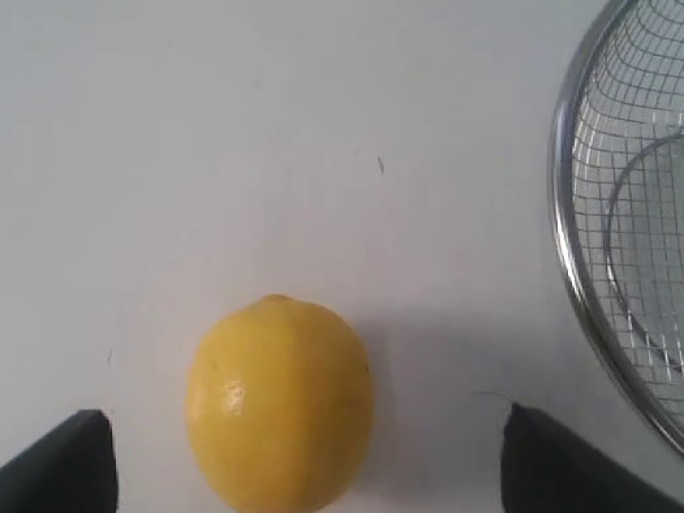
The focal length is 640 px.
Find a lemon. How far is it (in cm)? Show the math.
Position in the image: (279, 380)
Edge pixels: (186, 397), (371, 420)
Size in pixels = √((371 - 186)² + (420 - 397)²) = 186 px
True size ≈ 5.6 cm
Depth = focal length · true size / size in pixels = 640 · 5.6 / 186 = 19.3 cm
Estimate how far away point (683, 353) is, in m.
0.25
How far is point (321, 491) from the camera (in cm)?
17.8
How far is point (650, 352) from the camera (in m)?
0.25
